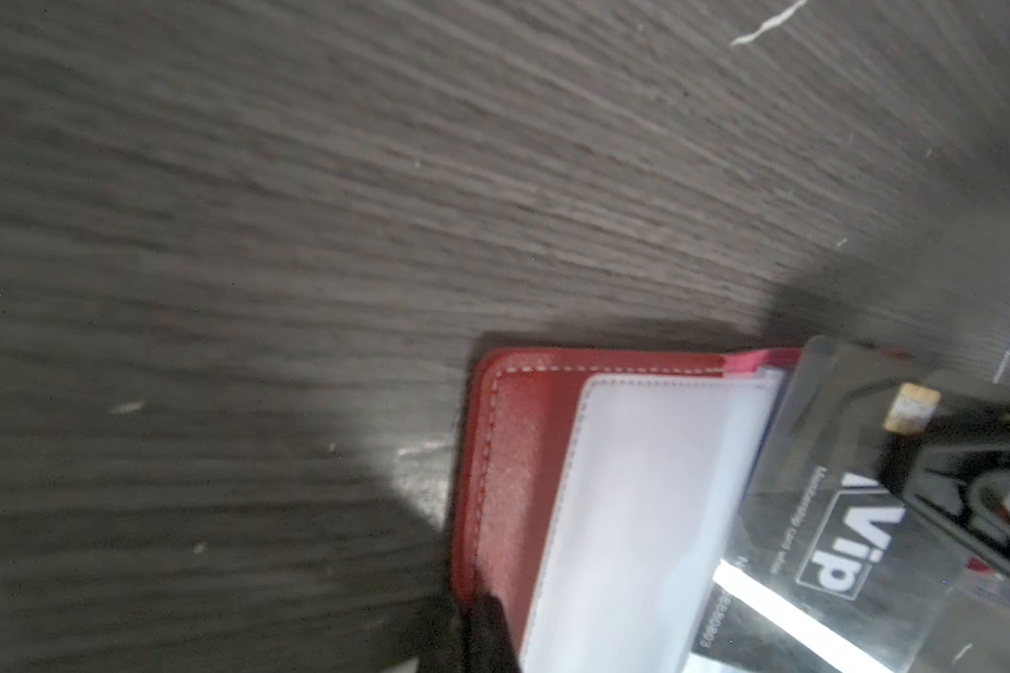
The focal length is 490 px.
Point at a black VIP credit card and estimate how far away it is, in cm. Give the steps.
Location: (835, 576)
Endpoints: (750, 484), (965, 562)
Apparent size = √((965 − 750)² + (562 − 484)²) = 229 px
Real size ≈ 5.4 cm
Distance from the camera = focal length × real size ÷ apparent size = 490 × 5.4 ÷ 229 = 11.6 cm
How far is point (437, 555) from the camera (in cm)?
8.9
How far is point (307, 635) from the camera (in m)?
0.080
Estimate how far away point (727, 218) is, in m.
0.100
